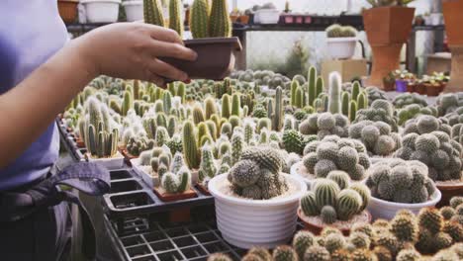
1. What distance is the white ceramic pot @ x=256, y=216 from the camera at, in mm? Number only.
1117
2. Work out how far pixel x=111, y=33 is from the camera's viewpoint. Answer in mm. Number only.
911
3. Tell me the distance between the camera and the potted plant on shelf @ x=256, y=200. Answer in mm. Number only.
1115
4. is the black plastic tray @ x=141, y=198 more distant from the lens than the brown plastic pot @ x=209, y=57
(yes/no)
yes
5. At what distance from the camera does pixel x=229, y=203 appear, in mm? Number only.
1130
